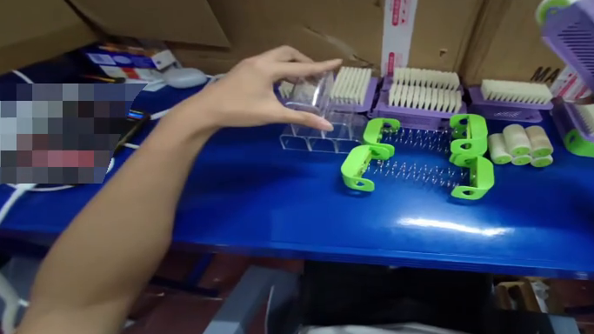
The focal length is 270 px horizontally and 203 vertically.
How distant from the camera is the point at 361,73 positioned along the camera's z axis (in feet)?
1.494

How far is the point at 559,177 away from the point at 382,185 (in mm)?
257

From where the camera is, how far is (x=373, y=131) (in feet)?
1.230

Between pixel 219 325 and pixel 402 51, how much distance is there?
621 millimetres

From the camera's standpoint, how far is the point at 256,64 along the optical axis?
282 mm

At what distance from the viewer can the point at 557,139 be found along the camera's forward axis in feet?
1.147

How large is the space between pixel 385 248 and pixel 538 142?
27.5 centimetres

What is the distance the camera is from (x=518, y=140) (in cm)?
29.9

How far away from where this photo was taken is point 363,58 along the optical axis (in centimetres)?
47.6

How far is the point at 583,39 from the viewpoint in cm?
17.6

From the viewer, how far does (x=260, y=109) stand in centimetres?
29.1

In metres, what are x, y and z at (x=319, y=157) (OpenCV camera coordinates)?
(0.033, -0.018, 0.390)

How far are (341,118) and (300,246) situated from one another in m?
0.242

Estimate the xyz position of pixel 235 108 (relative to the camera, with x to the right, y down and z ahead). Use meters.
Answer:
(-0.050, -0.069, 0.285)

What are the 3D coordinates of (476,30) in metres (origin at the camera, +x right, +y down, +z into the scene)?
(0.261, -0.273, 0.366)

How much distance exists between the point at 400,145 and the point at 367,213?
14.7 centimetres

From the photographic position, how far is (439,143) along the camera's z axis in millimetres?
351
